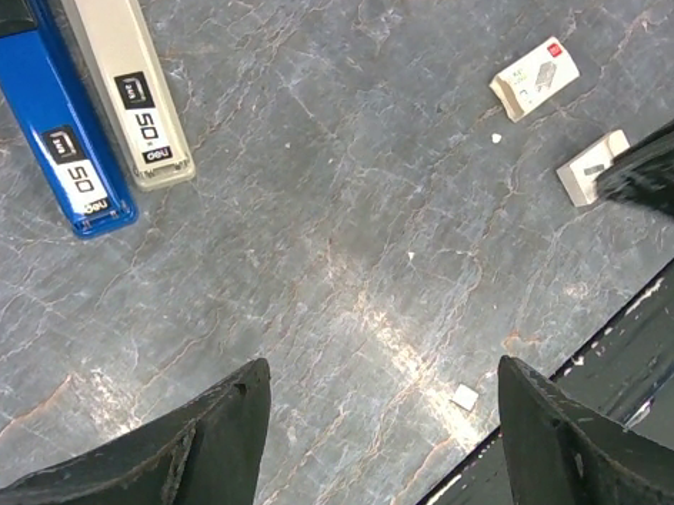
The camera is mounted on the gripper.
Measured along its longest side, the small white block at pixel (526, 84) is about 5cm.
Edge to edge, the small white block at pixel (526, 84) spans 3cm.
